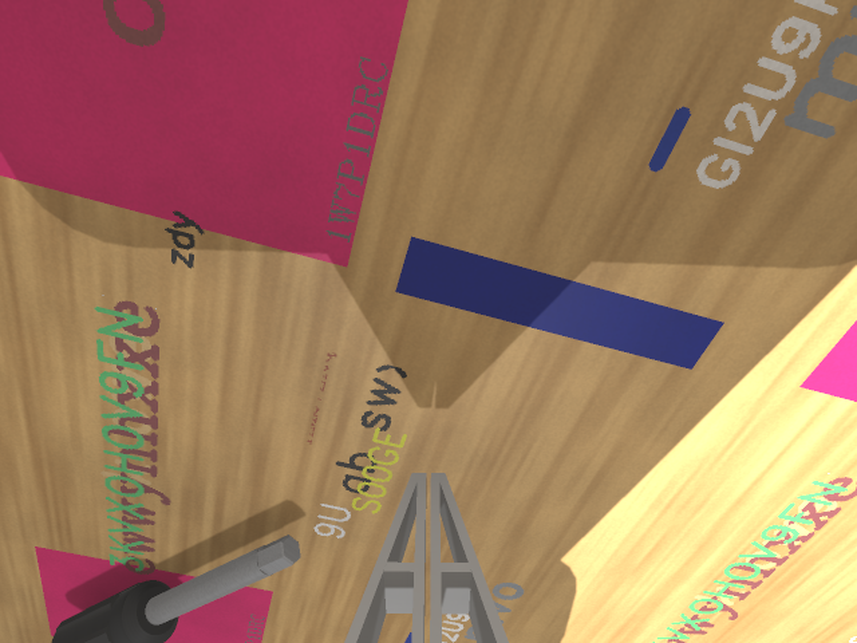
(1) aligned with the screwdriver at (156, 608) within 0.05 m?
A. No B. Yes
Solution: A.
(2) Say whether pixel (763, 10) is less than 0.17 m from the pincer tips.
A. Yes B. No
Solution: A.
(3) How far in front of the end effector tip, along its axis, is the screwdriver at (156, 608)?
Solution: 0.014 m.
